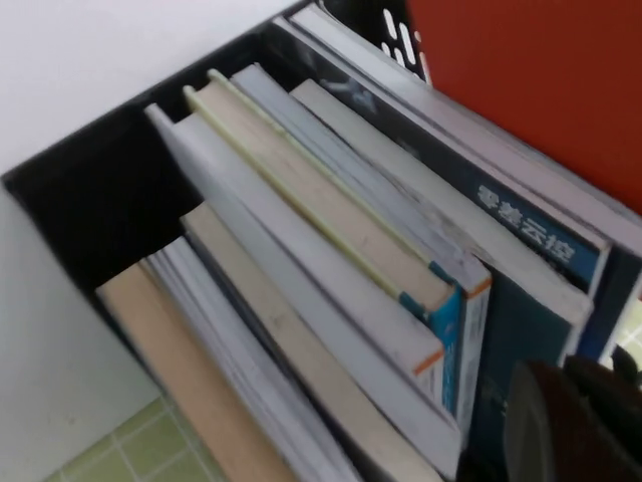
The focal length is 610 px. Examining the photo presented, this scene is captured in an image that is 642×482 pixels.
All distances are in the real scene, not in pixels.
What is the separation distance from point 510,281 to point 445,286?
0.023 meters

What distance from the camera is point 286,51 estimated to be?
322 millimetres

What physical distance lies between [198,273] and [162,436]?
29.2cm

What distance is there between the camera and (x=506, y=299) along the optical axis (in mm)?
242

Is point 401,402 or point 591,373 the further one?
point 401,402

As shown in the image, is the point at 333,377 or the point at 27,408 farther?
the point at 27,408

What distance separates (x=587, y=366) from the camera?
0.108m

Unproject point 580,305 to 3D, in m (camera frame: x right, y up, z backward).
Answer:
(0.091, -0.021, -0.217)

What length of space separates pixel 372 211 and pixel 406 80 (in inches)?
2.38

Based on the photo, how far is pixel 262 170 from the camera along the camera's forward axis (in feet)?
0.929

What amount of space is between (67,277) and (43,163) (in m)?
0.101

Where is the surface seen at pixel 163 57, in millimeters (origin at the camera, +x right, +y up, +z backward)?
(-88, 104, -339)

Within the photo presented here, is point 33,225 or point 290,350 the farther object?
point 33,225

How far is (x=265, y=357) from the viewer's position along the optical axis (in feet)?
0.937

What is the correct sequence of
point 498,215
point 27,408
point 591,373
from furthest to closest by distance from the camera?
1. point 27,408
2. point 498,215
3. point 591,373

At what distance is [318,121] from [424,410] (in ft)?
0.463

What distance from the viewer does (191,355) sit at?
0.296m

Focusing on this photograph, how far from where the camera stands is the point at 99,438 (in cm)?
54.3

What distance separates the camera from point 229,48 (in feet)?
1.122

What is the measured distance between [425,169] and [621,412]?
179 millimetres

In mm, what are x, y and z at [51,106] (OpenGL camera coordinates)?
(-143, 74, -324)

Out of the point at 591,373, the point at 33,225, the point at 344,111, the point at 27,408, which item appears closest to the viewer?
the point at 591,373

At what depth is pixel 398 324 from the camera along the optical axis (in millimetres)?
231
